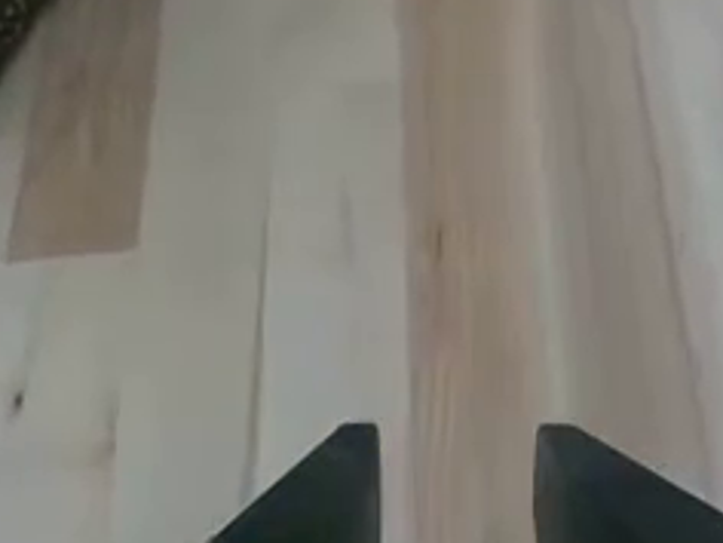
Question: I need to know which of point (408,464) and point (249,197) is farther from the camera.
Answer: point (249,197)

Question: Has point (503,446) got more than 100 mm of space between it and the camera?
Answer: yes

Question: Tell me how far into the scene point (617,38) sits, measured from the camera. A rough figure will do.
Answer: 323 mm

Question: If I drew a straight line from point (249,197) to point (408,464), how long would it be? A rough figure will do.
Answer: 103 mm

